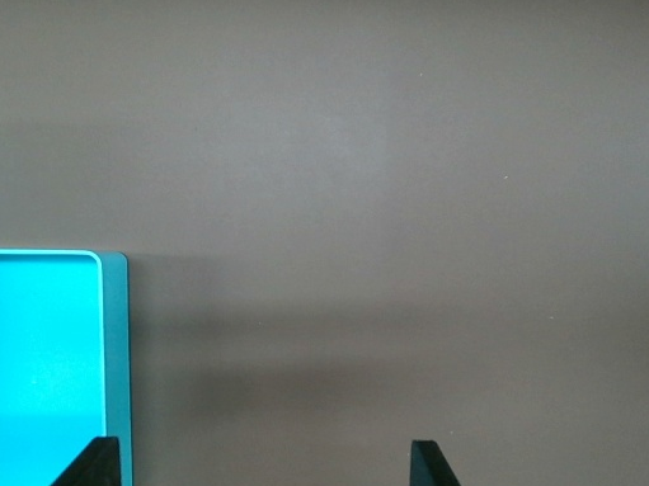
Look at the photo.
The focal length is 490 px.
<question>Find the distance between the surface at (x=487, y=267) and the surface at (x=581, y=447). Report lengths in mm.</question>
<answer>About 258 millimeters</answer>
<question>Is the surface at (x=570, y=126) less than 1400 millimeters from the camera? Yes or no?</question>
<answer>Yes</answer>
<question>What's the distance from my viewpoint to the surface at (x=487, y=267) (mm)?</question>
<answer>About 587 millimeters</answer>
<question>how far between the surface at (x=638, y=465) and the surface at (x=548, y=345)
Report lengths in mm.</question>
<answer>About 195 millimeters</answer>
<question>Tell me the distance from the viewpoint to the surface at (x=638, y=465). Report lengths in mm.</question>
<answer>About 616 millimeters</answer>
